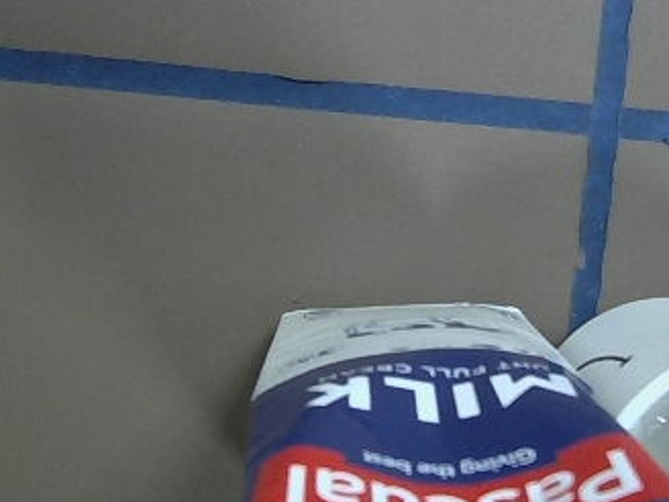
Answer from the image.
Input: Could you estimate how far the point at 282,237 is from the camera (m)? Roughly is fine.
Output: 0.30 metres.
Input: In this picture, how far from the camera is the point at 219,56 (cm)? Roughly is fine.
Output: 29 centimetres.
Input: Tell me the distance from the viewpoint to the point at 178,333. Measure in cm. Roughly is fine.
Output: 30 centimetres.
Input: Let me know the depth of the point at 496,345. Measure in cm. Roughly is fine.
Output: 22 centimetres.
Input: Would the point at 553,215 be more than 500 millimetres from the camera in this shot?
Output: No.
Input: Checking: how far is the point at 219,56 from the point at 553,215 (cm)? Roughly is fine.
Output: 12 centimetres.
